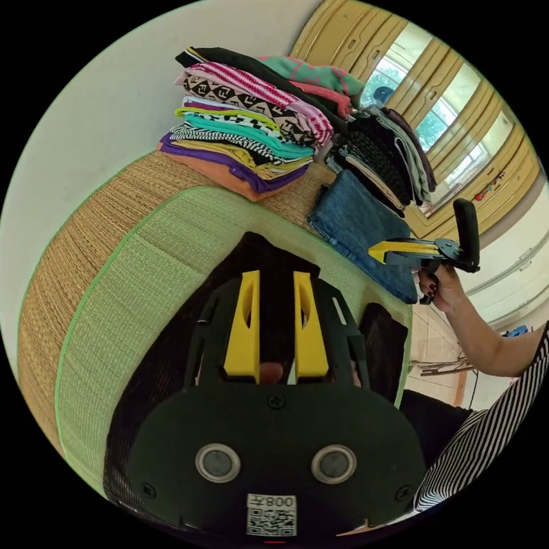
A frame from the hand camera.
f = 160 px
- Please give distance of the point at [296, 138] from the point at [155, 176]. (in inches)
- 16.8 inches
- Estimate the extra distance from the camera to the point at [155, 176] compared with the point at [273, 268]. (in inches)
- 2.2 inches
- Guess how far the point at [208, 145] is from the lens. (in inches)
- 13.6 inches
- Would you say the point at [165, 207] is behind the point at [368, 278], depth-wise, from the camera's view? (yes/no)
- No
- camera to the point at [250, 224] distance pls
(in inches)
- 14.4 inches
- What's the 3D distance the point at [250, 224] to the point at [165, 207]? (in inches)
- 8.6 inches
